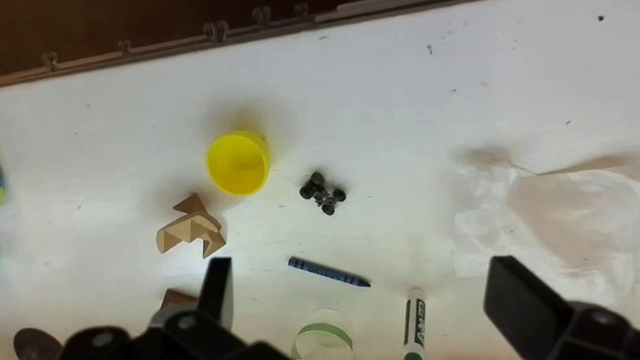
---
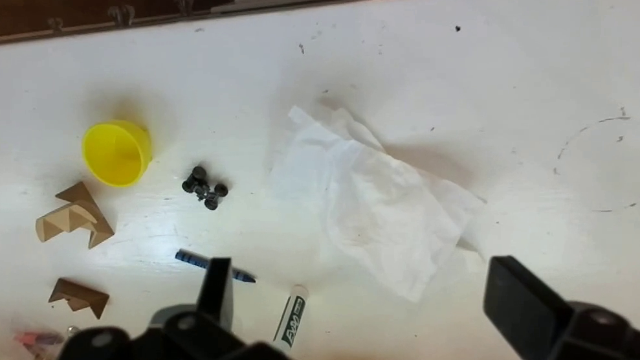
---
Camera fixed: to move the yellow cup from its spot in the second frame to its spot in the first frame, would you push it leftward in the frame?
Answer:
No
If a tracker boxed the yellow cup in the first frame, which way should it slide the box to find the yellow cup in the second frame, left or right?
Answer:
Left
